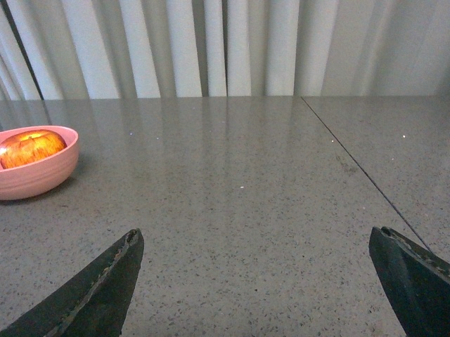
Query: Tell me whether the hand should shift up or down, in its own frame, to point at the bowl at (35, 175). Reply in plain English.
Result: For pointing at the bowl at (35, 175), the required vertical shift in the tool frame is down.
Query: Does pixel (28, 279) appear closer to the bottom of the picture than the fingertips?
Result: Yes.
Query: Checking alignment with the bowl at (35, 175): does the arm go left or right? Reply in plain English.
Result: Relative to the gripper, the bowl at (35, 175) is on the left.
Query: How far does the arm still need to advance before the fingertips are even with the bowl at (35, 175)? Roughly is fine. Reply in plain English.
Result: The gripper's remaining advance to be level with the bowl at (35, 175) is 7 inches.
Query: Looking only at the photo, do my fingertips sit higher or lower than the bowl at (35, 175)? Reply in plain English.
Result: In the photo, the fingertips appear lower than the bowl at (35, 175).
